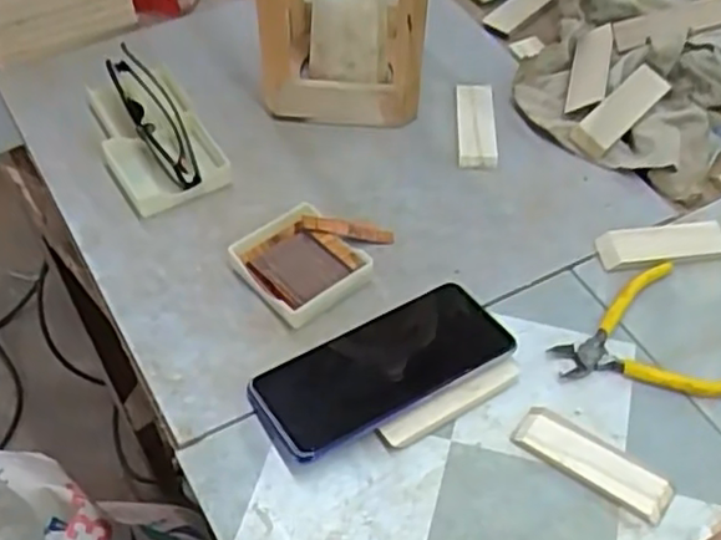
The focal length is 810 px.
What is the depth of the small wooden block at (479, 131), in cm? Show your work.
Opposite edges: (474, 84), (479, 168)
Real size across the line of sight ~ 6.7 cm
Apparent size = sqrt((479 - 474)**2 + (168 - 84)**2) = 84 px
Depth = focal length * real size / apparent size = 810 * 6.7 / 84 = 64.6 cm
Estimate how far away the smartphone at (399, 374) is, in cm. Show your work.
Opposite edges: (264, 428), (491, 315)
Real size across the line of sight ~ 16.2 cm
Apparent size = sqrt((491 - 264)**2 + (428 - 315)**2) = 254 px
Depth = focal length * real size / apparent size = 810 * 16.2 / 254 = 51.7 cm
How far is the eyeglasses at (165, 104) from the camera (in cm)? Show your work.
Opposite edges: (120, 45), (201, 182)
Real size across the line of sight ~ 12.1 cm
Apparent size = sqrt((201 - 120)**2 + (182 - 45)**2) = 159 px
Depth = focal length * real size / apparent size = 810 * 12.1 / 159 = 61.6 cm
